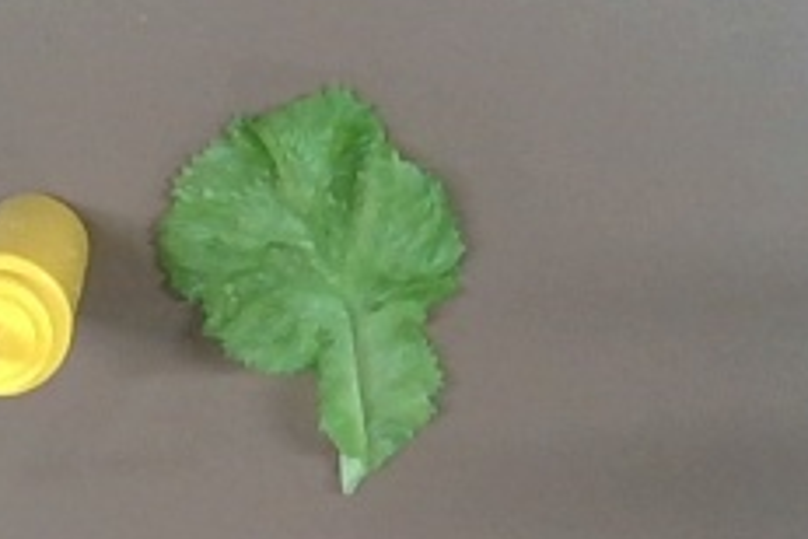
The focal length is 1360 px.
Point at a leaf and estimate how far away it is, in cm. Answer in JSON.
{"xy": [309, 236], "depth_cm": 54.6}
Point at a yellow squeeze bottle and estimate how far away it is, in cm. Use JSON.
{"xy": [5, 302], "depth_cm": 43.0}
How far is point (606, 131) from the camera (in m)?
0.566
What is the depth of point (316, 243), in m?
0.546
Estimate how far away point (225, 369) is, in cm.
58.8
